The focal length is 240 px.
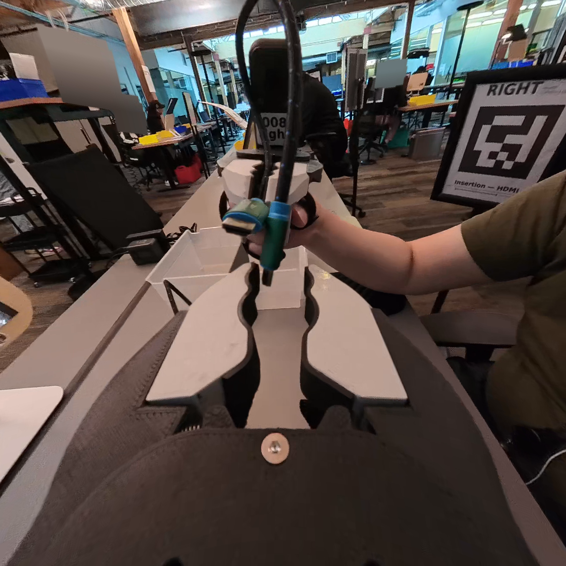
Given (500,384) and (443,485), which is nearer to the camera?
(443,485)

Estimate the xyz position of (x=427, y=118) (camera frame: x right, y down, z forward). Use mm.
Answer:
(2417, -2746, 3961)

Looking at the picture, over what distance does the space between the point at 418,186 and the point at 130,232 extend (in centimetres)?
309.4

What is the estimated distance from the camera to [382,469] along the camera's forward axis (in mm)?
47

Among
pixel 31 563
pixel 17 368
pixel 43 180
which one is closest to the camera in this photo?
pixel 31 563

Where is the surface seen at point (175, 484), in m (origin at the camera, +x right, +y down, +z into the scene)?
(-0.020, 0.038, 0.045)

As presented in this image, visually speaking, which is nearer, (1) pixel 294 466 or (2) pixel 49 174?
(1) pixel 294 466

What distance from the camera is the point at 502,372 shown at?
375mm

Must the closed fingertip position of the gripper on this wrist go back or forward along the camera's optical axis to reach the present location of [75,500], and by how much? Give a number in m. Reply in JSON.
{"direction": "back", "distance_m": 0.098}

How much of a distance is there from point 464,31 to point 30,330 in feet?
25.367

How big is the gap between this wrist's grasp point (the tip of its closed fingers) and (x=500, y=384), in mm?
435

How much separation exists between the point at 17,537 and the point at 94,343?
0.909 feet

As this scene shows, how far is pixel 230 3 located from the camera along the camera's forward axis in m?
4.445

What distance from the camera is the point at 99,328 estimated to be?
49.8 centimetres

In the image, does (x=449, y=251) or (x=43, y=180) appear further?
(x=43, y=180)

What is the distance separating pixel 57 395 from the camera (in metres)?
0.376

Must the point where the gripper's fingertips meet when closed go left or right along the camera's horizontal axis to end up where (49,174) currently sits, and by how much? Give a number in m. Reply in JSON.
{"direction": "left", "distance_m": 0.737}

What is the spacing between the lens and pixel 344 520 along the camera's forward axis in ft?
0.134

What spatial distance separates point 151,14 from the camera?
179.89 inches

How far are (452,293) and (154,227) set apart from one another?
1.728 m

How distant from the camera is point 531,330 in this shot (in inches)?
12.77

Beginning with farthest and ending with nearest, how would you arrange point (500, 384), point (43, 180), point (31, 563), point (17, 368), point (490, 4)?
point (490, 4) > point (43, 180) > point (17, 368) > point (500, 384) > point (31, 563)

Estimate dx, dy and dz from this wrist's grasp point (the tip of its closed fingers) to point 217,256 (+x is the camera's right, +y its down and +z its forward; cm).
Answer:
(-17.2, -6.2, 48.0)

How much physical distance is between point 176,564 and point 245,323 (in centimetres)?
5.8

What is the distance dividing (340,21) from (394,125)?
3.171m

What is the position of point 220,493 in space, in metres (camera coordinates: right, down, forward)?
(-0.012, 0.039, 0.044)

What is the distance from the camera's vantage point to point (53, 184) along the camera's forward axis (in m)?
0.753
